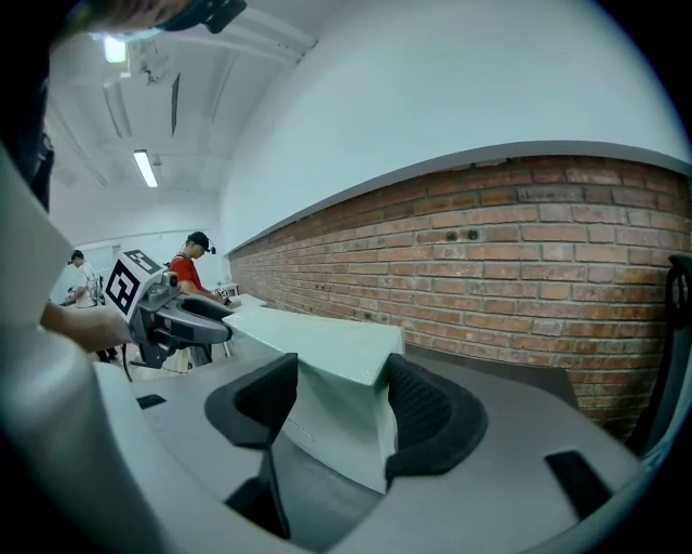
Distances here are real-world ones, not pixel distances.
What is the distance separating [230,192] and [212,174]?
3.874ft

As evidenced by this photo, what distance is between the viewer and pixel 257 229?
4.509 ft

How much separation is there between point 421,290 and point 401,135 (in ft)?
1.849

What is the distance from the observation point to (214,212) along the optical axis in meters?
3.040

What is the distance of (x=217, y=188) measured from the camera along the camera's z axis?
2.965m

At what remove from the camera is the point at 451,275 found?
20.50 inches

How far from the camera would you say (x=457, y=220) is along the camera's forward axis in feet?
1.569

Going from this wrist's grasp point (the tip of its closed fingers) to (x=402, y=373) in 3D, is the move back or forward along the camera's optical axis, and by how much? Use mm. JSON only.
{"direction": "back", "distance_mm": 33}

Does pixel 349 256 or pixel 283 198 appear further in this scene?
pixel 283 198

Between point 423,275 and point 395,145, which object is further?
point 423,275

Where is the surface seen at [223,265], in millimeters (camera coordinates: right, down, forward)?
(-2771, -186, 3328)

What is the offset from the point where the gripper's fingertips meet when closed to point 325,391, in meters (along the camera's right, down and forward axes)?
(-0.004, 0.025, -0.013)

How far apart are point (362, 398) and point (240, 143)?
9.553ft

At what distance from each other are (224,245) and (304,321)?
3.617 meters

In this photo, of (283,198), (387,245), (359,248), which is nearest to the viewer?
(387,245)

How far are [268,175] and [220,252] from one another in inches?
121.72

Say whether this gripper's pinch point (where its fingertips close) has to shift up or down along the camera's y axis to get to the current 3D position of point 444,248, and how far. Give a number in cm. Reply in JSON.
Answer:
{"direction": "up", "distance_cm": 14.4}

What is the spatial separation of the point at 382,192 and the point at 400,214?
0.139 m

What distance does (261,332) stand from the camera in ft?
0.419

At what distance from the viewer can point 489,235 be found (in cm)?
41.4

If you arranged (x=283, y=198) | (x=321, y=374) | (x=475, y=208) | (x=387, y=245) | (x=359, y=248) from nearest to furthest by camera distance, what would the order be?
(x=321, y=374), (x=475, y=208), (x=387, y=245), (x=359, y=248), (x=283, y=198)

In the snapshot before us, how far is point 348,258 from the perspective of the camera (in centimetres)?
85.6

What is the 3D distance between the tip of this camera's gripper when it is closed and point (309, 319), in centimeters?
3.3

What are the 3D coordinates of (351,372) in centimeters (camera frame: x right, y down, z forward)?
(0.6, 5.5, 8.2)

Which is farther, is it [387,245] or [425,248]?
[387,245]

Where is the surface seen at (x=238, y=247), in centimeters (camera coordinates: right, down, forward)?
(-151.9, -38.8, 215.2)

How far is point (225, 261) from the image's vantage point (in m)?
3.342
